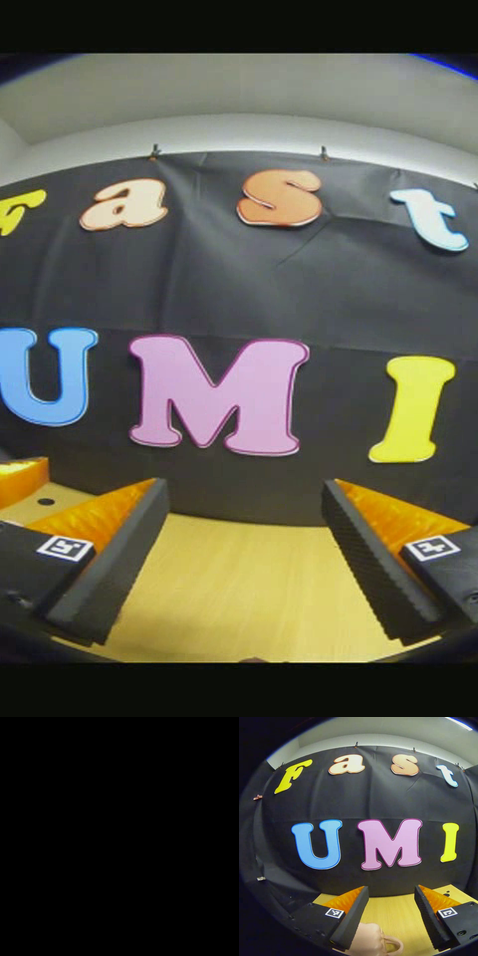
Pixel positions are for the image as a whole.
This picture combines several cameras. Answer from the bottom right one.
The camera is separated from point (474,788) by 17 inches.
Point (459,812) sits 20 inches from the camera.
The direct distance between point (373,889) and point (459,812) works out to 35 inches.
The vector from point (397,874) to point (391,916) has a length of 12 inches.
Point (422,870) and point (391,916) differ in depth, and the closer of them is point (391,916).
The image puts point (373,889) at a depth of 25 inches.
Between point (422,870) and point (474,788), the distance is 39 inches.
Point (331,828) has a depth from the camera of 23 inches.
